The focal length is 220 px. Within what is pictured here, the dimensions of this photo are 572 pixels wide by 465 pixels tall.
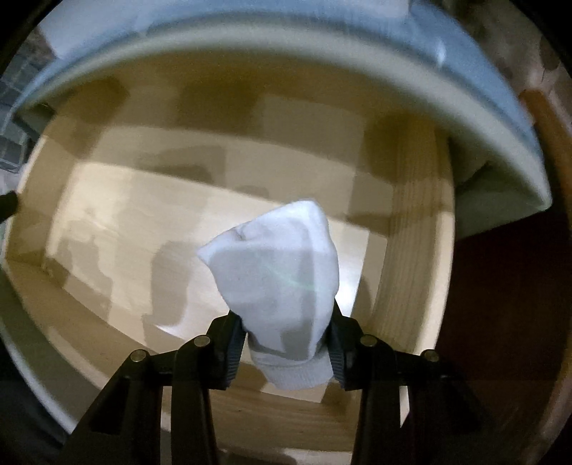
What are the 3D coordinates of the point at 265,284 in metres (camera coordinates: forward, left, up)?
(0.088, 0.008, -0.017)

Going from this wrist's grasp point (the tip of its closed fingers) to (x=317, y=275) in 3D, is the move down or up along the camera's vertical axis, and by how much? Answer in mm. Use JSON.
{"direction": "up", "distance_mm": 23}

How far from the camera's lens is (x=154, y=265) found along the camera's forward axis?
6.04 inches

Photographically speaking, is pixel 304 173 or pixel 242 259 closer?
pixel 242 259

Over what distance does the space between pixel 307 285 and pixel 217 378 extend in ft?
0.163

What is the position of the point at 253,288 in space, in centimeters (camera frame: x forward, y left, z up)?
(8.9, 1.3, -1.9)

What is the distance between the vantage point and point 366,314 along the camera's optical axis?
0.156 m

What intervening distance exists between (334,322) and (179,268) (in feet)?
0.401

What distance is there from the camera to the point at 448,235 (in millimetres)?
101

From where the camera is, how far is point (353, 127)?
0.604ft

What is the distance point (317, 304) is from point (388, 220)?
118 millimetres

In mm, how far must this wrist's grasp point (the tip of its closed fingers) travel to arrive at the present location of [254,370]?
64

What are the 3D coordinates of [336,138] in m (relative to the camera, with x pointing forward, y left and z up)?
(0.181, -0.047, 0.094)

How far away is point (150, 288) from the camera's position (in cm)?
15.0

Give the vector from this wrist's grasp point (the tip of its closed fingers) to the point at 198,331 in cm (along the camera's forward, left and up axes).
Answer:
(1.8, 6.5, -3.0)

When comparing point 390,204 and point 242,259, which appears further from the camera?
point 390,204

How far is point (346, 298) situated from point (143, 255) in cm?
16.4

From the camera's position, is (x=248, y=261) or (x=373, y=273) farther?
(x=373, y=273)

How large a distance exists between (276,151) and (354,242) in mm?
99

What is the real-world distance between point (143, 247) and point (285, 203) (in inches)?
4.82

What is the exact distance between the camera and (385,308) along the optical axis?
14.4cm

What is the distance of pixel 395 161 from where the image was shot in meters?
0.180

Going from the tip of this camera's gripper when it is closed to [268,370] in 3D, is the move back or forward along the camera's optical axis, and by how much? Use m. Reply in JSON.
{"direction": "back", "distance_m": 0.032}

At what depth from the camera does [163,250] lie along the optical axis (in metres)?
0.156

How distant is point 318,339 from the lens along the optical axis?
0.091 meters
